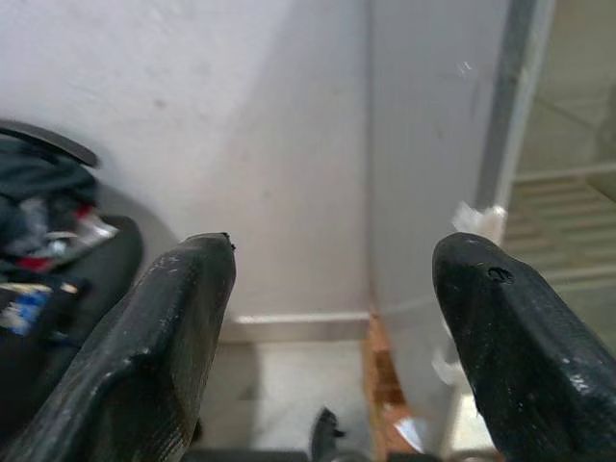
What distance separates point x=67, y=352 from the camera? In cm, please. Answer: About 55.1 cm.
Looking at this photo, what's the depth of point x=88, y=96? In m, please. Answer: About 0.785 m.
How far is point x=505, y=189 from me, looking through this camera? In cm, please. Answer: About 33.8 cm.
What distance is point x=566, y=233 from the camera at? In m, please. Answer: About 0.615 m.
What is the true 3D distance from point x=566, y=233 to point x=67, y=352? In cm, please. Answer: About 76.1 cm.
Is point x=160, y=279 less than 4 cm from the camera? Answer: No.
